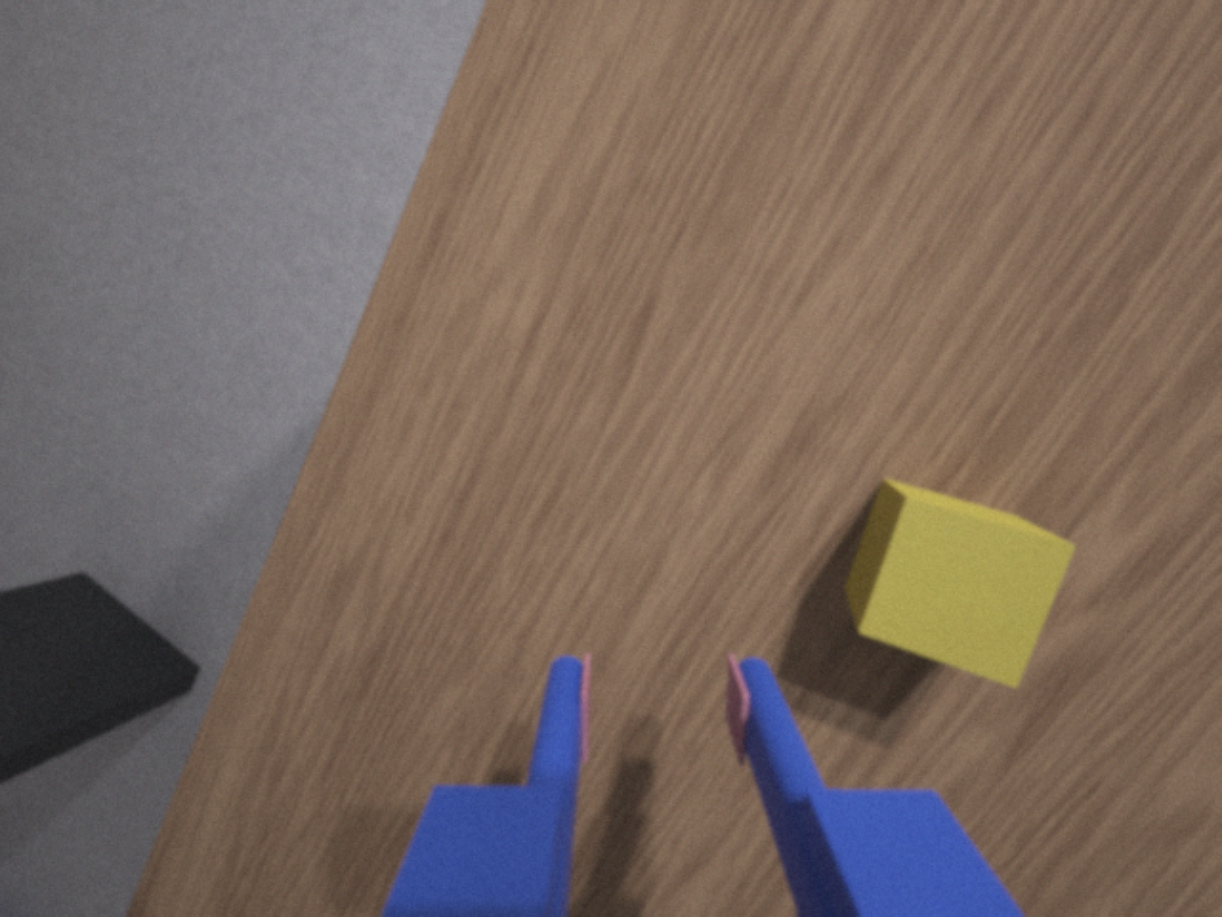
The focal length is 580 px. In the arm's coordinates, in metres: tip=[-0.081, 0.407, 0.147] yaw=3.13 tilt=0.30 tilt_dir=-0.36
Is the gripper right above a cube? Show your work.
Cube: pixel (955, 581)
Where the gripper would land: (697, 597)
Offset right in the image ≈ 0.063 m
Offset up in the image ≈ 0.023 m
Image right, in the arm's axes = (cos(yaw), sin(yaw)) = (cos(3.13), sin(3.13)) = (-1.000, 0.012)
Image up, in the arm's axes = (-sin(yaw), cos(yaw)) = (-0.012, -1.000)
Move = offset right × image right + offset up × image up = 0.063 × (-1.000, 0.012) + 0.023 × (-0.012, -1.000) = (-0.063, -0.022) m
New position = tip + move = (-0.081, 0.407) + (-0.063, -0.022) = (-0.144, 0.385) m
Distance to move = √((-0.063)² + (-0.022)²) = 0.067 m
Lined up (within 0.02 m)? 0.067 ≥ 0.02, so no
